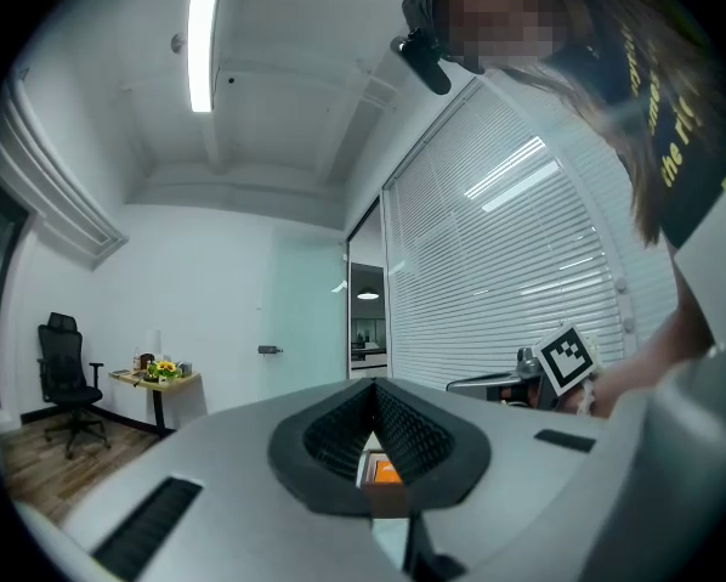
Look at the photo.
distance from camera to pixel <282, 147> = 2.02 m.
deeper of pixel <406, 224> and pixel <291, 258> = Pixel <291, 258>.
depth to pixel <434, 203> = 0.93 m.
